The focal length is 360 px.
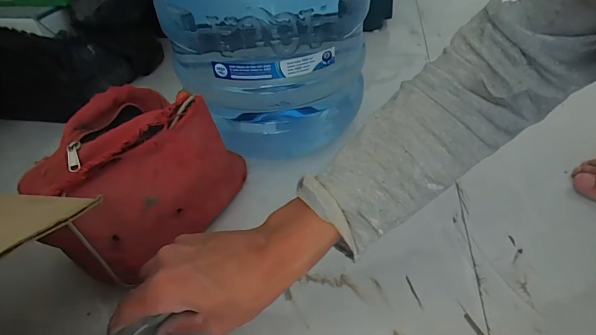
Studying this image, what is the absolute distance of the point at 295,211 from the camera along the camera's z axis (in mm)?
283

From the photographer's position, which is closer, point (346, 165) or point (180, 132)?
point (346, 165)

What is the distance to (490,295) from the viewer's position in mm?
353

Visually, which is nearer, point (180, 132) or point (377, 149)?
point (377, 149)

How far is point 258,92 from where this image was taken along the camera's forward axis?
41.2 cm

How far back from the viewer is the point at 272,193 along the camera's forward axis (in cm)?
47.3

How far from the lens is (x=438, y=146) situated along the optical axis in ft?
0.919

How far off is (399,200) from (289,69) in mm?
197

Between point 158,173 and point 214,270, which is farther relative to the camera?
point 158,173

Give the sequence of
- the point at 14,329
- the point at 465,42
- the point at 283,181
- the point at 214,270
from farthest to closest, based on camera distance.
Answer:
the point at 283,181
the point at 14,329
the point at 465,42
the point at 214,270

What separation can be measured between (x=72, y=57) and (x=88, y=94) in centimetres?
6.3

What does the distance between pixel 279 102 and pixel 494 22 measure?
232 millimetres

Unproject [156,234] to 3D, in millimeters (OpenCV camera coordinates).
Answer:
(-142, 68, 366)

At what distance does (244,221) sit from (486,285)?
10.55 inches

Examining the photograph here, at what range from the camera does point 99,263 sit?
0.342 meters

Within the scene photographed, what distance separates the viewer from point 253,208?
0.453 m

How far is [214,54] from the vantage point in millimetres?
391

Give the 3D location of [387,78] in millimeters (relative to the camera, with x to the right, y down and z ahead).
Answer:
(232, -232, 946)

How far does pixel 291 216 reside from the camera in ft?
0.923

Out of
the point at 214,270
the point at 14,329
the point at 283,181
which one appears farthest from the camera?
the point at 283,181

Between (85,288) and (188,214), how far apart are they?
0.125 m

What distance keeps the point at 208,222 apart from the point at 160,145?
108mm

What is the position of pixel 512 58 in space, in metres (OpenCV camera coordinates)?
(0.157, -0.080, 0.266)
